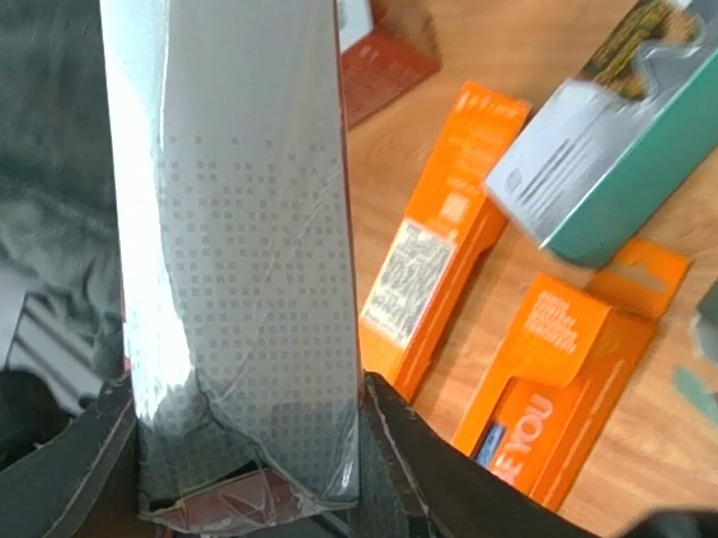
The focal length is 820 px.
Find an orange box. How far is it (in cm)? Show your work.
Pixel: (578, 338)
Edges: (511, 327), (625, 387)
Span in the image = sqrt((625 - 511)**2 + (387 - 327)**2) = 129 px
Actual span ~ 5.0 cm
Depth = focal length * actual span / span in the image = 820 * 5.0 / 129 = 31.8 cm
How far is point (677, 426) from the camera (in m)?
0.311
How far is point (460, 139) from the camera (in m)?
0.377
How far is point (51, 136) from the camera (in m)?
0.525
